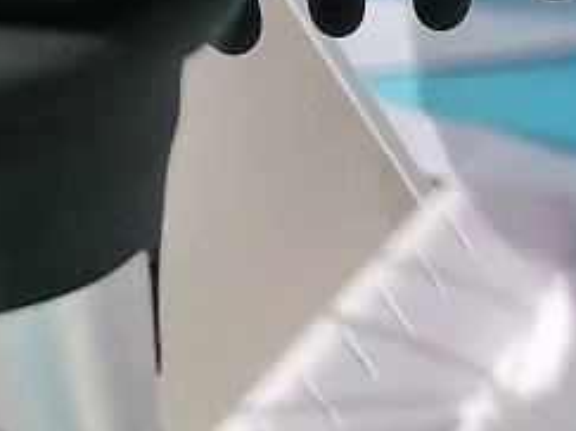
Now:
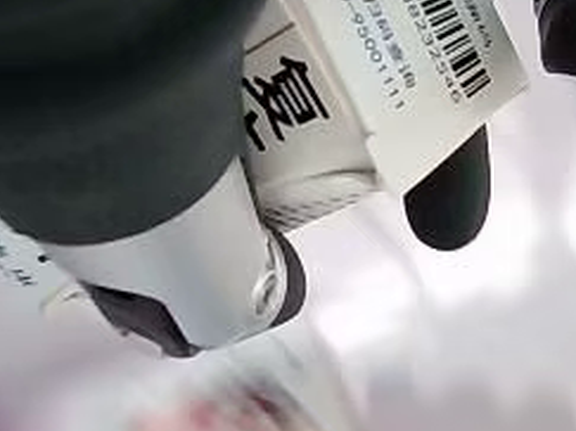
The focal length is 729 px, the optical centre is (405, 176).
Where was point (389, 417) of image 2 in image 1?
out of view
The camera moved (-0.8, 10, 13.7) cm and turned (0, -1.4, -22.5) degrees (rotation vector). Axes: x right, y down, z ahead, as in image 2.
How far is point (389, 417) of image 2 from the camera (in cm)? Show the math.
Match in image 1: out of view, so can't triangulate
Depth by eye ≈ 18.2 cm
